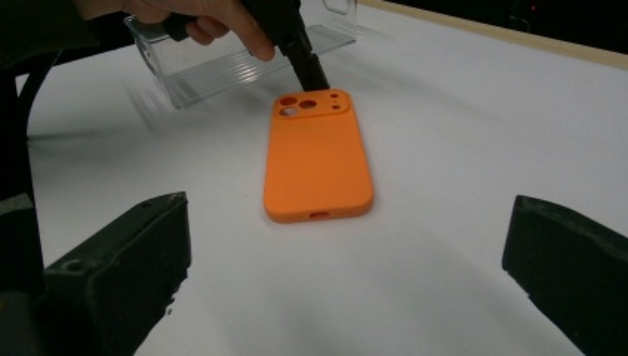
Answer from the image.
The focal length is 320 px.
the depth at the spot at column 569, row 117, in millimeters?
Its depth is about 268 mm.

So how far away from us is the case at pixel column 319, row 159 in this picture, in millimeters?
240 mm or so.

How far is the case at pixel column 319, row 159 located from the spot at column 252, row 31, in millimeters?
Somewhere around 121 mm.

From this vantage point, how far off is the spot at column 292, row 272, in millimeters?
About 189 mm.

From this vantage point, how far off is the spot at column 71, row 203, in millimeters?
It's roughly 254 mm from the lens.

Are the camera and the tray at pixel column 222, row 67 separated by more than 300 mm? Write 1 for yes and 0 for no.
1

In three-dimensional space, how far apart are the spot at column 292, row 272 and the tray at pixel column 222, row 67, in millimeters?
Best guess: 266 mm.

